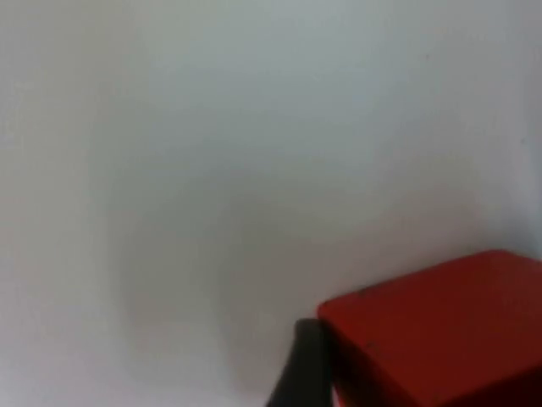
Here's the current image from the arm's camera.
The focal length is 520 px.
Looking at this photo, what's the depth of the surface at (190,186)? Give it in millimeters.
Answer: 110 mm.
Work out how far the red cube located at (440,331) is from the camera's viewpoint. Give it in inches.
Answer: I'd say 3.6 in.
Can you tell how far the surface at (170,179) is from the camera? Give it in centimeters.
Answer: It's roughly 10.9 cm from the lens.
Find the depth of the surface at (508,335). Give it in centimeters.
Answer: Its depth is about 8.6 cm.
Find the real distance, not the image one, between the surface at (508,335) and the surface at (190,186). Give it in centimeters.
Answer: Around 6.6 cm, point to point.
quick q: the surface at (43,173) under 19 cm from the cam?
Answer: Yes.
